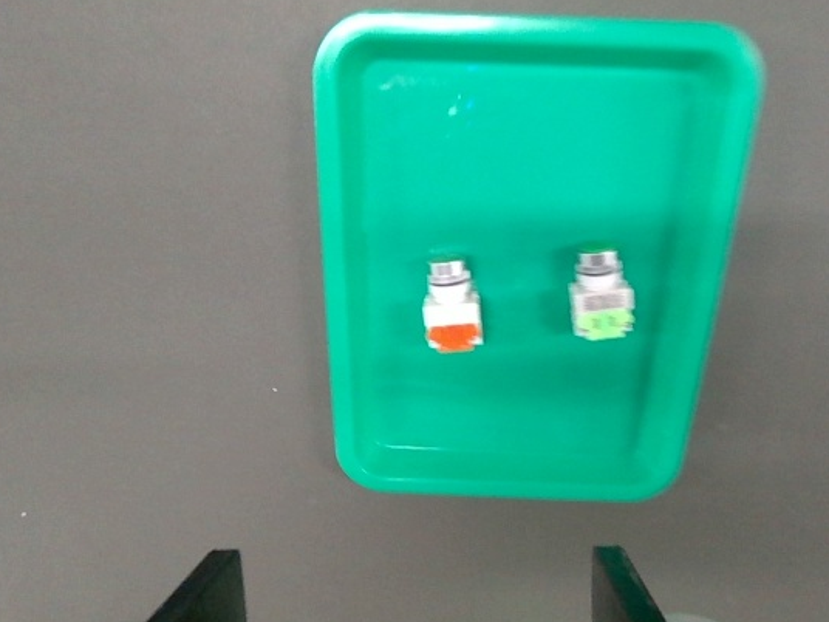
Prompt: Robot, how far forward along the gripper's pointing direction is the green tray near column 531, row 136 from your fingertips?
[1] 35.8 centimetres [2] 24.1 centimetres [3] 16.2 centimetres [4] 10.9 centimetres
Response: [2]

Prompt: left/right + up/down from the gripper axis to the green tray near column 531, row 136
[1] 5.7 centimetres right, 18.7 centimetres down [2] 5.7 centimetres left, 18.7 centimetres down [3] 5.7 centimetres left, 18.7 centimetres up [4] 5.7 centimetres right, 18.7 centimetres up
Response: [4]

